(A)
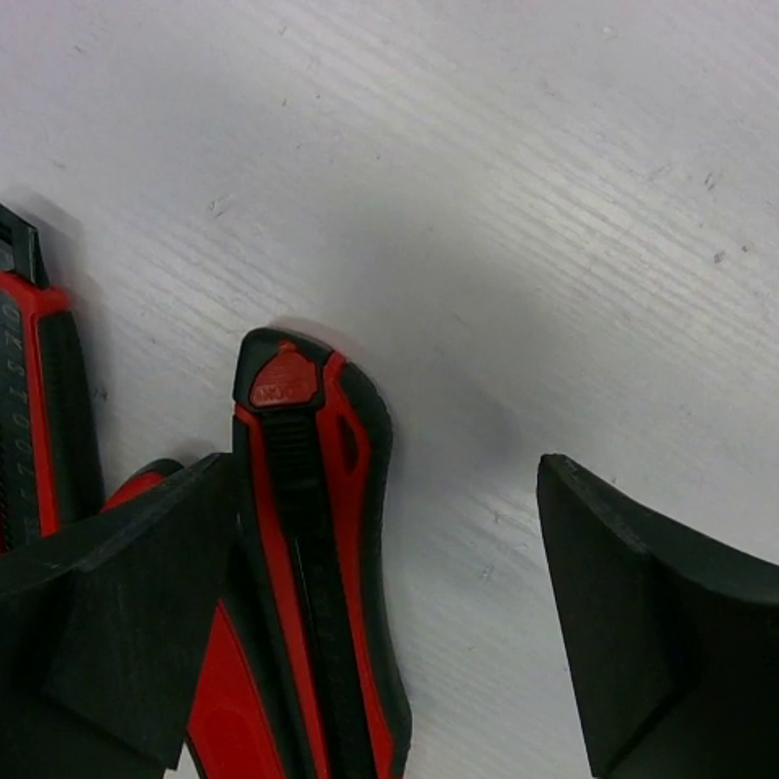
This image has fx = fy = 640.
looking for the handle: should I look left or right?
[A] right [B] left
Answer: B
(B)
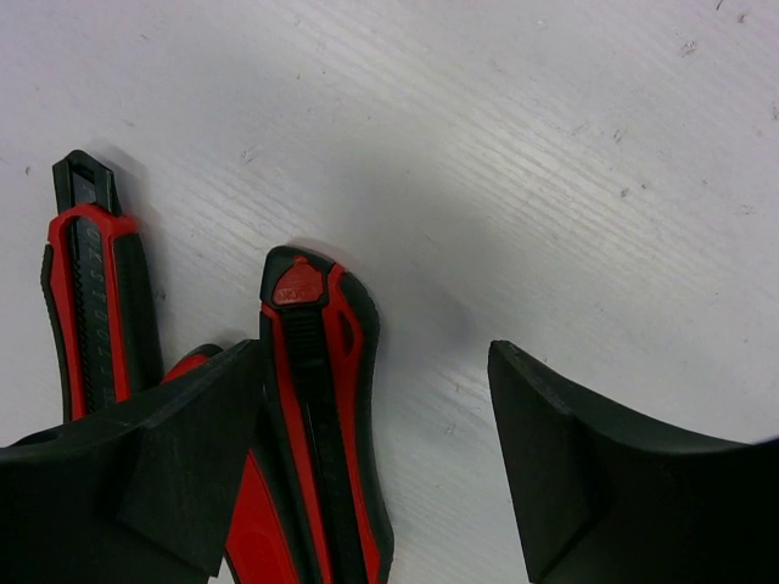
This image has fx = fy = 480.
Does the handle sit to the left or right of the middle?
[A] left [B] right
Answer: A
